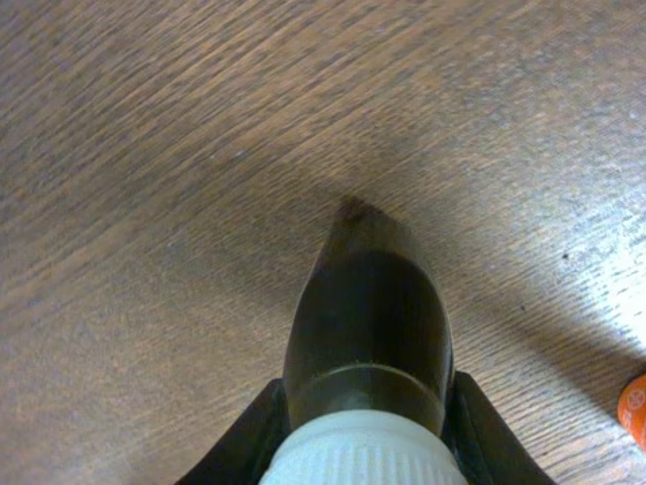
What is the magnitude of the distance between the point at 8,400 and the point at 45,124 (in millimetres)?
112

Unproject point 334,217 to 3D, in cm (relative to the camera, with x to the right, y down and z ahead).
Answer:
(0.4, -0.8, 14.6)

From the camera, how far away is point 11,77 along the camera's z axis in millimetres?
147

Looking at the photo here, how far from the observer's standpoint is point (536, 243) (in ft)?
0.46

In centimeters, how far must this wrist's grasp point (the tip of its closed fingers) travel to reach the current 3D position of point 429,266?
6.4

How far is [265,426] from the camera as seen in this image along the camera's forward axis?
0.07 metres

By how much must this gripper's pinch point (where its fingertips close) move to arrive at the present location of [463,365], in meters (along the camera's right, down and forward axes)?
(0.045, 0.010, 0.059)

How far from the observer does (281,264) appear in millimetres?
152

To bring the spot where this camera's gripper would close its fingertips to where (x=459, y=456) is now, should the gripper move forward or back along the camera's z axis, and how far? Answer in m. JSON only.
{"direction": "back", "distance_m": 0.025}

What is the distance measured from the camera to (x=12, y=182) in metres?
0.16

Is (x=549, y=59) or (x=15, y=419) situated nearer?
(x=549, y=59)

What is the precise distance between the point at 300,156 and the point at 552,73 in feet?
0.27

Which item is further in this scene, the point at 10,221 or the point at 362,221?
the point at 10,221

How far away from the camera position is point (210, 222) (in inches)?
5.96

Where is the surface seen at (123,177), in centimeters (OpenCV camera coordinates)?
(-6.7, -2.2, 15.1)

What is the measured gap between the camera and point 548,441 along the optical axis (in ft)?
0.52

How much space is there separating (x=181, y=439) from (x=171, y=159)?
109mm

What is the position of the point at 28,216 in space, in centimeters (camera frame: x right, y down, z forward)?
(-10.3, -0.9, 15.9)

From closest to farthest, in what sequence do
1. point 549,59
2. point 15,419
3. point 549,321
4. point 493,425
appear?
point 493,425
point 549,59
point 549,321
point 15,419

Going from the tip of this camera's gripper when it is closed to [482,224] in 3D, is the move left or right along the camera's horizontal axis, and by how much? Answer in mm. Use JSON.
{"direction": "right", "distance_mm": 47}

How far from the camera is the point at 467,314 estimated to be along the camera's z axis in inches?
5.87

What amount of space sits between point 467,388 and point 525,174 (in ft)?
0.27

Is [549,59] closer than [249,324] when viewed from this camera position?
Yes

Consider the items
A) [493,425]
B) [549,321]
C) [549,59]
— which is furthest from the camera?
[549,321]

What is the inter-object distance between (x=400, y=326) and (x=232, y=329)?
3.54 inches

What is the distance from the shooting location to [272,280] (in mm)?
154

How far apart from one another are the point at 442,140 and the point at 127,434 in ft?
0.54
